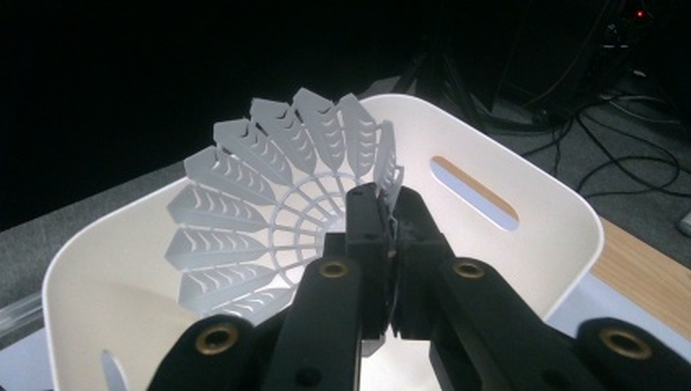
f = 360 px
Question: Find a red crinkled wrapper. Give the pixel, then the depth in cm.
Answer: Can't see any red crinkled wrapper

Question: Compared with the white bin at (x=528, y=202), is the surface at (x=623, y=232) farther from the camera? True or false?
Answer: True

